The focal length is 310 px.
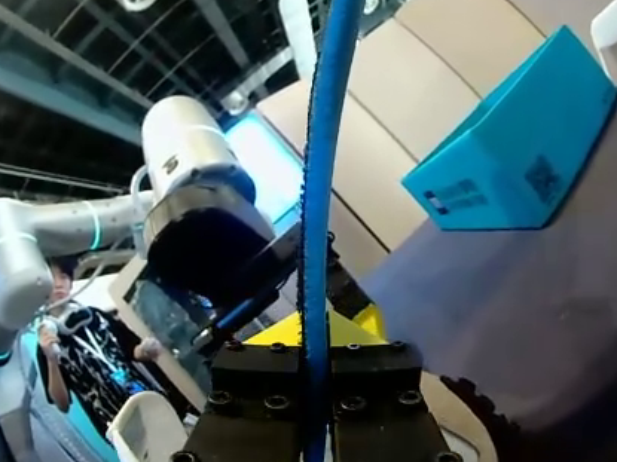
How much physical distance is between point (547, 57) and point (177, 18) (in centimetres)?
498.6

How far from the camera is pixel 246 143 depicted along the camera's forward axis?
73.77 inches

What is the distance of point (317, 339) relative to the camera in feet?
0.263

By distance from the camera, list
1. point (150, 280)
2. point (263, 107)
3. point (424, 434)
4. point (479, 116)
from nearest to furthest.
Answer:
point (424, 434) < point (479, 116) < point (263, 107) < point (150, 280)

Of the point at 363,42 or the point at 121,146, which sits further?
the point at 121,146

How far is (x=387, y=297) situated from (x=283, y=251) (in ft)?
1.314

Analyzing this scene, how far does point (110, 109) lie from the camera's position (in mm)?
4133

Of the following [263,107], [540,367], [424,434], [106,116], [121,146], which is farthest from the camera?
[121,146]

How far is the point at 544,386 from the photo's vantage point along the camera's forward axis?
13.6 cm

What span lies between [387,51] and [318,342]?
2.560m

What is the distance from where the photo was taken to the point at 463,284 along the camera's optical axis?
1.182 ft

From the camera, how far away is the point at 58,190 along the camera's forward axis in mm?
4232

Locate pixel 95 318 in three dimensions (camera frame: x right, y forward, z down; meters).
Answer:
(-1.031, 1.232, 0.456)

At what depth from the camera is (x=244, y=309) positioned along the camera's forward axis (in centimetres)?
22.5

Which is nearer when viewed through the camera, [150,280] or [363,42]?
[363,42]

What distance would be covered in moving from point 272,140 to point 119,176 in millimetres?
4847

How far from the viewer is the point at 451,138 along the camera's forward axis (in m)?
0.636

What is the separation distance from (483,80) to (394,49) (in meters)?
0.761

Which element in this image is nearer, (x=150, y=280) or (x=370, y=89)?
(x=370, y=89)

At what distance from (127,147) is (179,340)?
405.1 cm

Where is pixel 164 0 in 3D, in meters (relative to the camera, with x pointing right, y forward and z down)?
(-2.101, 3.188, -3.181)

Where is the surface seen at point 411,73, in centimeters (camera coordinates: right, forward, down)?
(79.2, 209.6, -119.9)

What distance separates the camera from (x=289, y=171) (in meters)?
1.872
